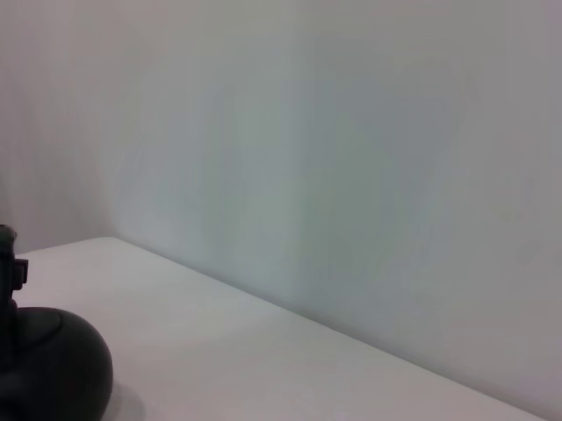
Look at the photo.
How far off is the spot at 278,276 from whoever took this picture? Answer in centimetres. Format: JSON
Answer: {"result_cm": 58.2}
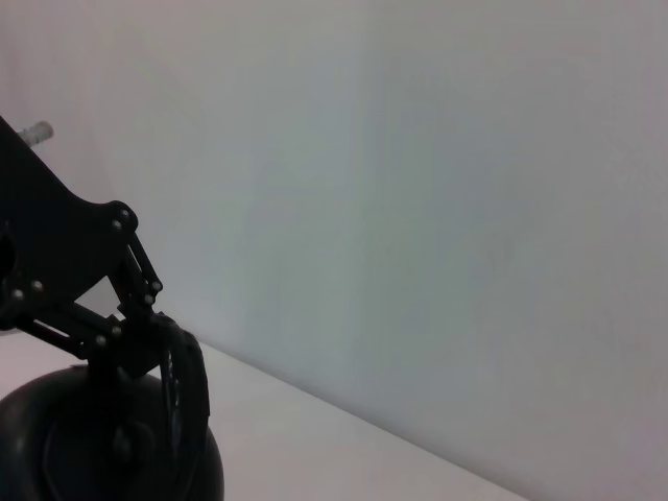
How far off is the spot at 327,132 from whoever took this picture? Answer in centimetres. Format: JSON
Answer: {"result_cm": 52.5}
